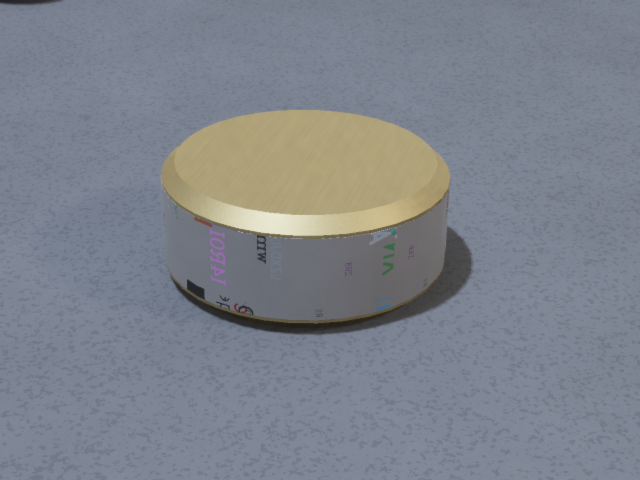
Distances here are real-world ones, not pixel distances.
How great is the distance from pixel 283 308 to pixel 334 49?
24.9 cm

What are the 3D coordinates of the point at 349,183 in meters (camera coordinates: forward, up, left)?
(0.332, 0.016, -0.008)

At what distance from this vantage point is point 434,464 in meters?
0.277

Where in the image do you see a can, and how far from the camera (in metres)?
[305, 217], 0.314 metres

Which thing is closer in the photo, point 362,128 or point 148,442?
point 148,442

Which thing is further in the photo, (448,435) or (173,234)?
(173,234)

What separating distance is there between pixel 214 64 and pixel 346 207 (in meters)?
0.225

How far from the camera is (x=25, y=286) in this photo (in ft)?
1.143

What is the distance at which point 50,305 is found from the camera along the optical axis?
1.112 feet

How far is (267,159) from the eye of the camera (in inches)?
13.63

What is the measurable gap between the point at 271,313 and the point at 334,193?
0.037 m

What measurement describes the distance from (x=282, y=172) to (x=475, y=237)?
3.01 inches

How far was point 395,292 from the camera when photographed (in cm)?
33.0

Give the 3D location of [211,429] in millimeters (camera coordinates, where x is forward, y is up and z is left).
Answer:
(288, -46, 26)

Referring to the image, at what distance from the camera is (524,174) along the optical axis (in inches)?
16.76

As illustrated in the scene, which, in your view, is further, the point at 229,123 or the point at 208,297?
the point at 229,123

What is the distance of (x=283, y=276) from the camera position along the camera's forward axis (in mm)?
318

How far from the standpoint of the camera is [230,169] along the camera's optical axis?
13.37 inches
